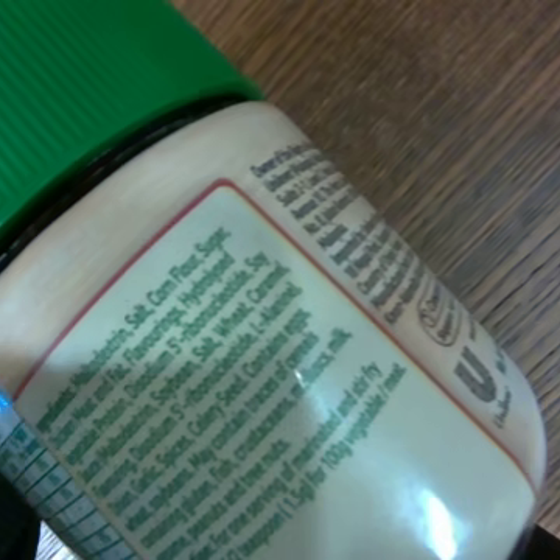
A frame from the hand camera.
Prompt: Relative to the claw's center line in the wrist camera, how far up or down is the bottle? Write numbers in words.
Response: thirty-seven millimetres up

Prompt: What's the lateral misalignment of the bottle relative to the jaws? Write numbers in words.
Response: one millimetre to the right

